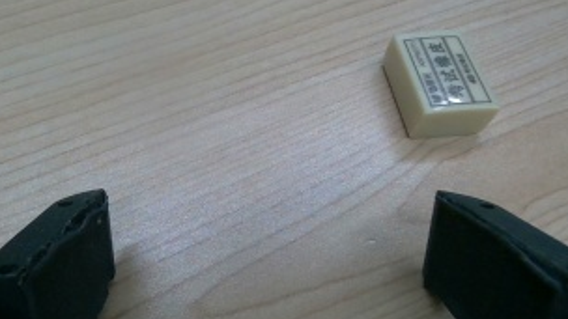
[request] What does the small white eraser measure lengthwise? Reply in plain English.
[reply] Maybe 3.3 centimetres.
